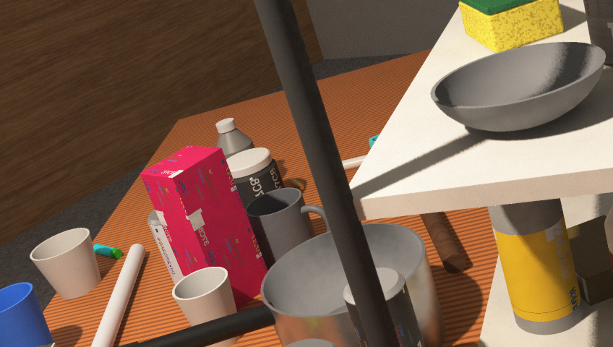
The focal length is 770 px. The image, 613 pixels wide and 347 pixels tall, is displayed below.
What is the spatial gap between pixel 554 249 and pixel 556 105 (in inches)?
10.16

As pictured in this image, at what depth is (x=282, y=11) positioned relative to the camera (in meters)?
0.41

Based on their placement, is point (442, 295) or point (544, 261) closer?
point (544, 261)

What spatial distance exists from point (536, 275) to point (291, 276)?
267mm

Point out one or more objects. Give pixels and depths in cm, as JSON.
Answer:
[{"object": "pot", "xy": [321, 293], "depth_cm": 85.3}, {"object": "bowl", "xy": [518, 84], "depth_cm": 52.4}, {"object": "cup", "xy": [70, 265], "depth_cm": 109.0}]

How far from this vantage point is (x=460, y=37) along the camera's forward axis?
2.335 ft

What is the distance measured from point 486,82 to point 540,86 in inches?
1.43

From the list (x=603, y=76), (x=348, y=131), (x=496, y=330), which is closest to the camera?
(x=603, y=76)

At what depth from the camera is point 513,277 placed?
0.69 m

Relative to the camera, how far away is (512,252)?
67.4cm

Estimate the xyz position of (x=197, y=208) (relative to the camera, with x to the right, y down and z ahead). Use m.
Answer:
(-0.126, 0.041, 0.887)

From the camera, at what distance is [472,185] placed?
0.42 meters

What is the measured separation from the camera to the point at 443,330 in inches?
29.96

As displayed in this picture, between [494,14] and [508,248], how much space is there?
8.05 inches

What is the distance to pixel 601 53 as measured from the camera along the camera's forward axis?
1.533 ft

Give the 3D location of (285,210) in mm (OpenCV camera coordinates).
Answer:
(-26, 46, 961)

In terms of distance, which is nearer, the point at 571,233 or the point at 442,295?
the point at 571,233

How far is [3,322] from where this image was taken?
884 millimetres
